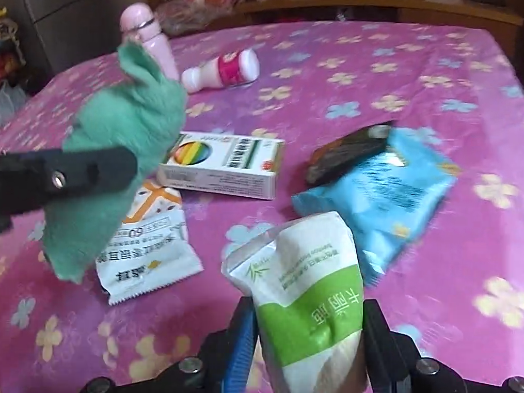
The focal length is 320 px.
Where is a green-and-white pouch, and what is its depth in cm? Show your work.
Pixel: (315, 312)
Endpoints: (260, 340), (364, 298)
Span in the image = sqrt((364 - 260)**2 + (340 - 298)**2) = 112 px
True span ~ 3.9 cm
Distance = focal length * true span / span in the image = 320 * 3.9 / 112 = 11.1 cm
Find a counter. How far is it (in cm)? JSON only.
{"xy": [480, 146], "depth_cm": 27.8}
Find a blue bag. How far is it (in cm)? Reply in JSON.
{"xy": [377, 198], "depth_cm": 21.4}
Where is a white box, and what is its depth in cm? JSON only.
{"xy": [225, 167], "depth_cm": 24.5}
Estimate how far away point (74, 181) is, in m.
0.096
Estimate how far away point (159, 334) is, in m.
0.191
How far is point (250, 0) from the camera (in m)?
1.249
